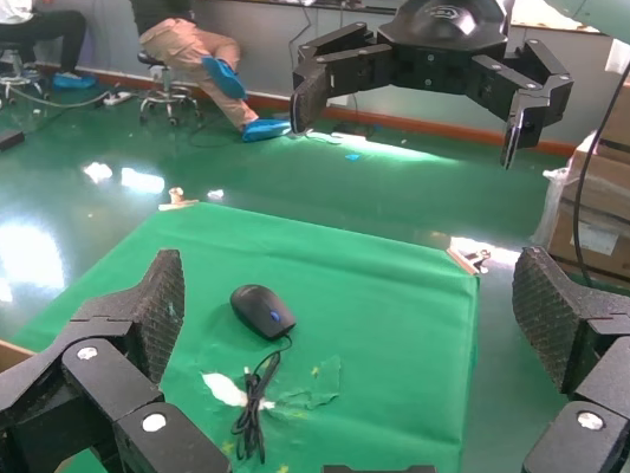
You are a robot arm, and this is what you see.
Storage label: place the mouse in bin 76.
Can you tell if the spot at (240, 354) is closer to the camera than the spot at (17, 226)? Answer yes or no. Yes
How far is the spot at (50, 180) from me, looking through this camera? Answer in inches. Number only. 63
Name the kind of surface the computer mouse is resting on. A green cloth or sheet
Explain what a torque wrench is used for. A torque wrench is used to tighten a bolt or nut to a specific torque.
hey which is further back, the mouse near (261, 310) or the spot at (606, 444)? mouse near (261, 310)
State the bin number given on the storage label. Bin 76
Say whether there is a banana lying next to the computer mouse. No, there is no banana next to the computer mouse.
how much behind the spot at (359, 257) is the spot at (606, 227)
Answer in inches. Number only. 9
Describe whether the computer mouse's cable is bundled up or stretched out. Most of the cable is bundled up.
